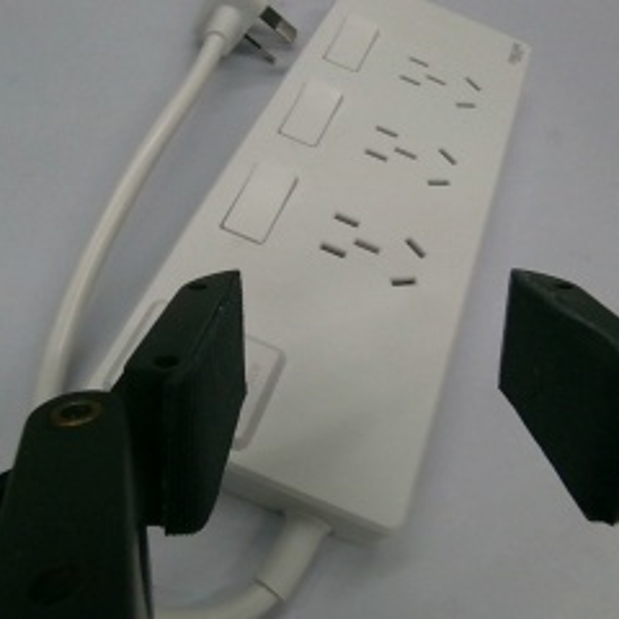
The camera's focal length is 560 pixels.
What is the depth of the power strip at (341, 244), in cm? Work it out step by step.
True span ≈ 8.4 cm
Opposite edges: (226, 171), (456, 318)
Span in pixels = sqrt((456 - 226)^2 + (318 - 171)^2) = 273 px
Distance from the camera = focal length * true span / span in pixels = 560 * 8.4 / 273 = 17.2 cm
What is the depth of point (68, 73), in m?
0.21
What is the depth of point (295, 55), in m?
0.24
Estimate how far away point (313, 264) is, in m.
0.17
